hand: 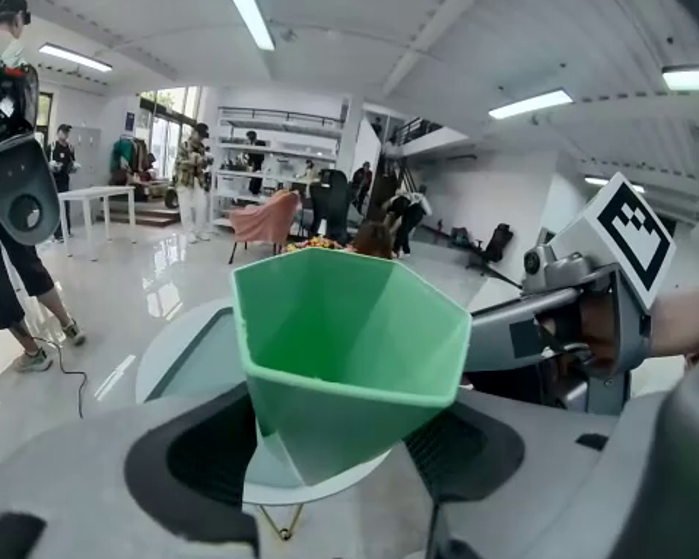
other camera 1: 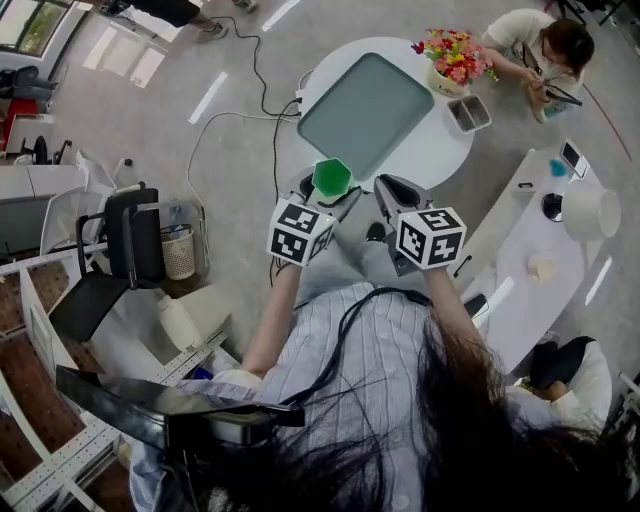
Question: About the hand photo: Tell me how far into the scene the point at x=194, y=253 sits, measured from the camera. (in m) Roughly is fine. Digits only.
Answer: 2.3

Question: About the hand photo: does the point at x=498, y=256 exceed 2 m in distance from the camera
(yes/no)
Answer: yes

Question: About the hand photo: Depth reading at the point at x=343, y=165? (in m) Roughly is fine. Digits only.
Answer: 3.3

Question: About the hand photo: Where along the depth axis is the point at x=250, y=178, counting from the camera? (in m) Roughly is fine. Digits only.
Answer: 3.2

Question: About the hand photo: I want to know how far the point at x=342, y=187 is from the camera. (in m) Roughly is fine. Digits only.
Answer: 2.0

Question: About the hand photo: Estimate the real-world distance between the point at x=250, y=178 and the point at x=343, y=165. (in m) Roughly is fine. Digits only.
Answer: 1.6

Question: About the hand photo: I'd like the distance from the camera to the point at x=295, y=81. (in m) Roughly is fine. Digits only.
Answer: 2.8

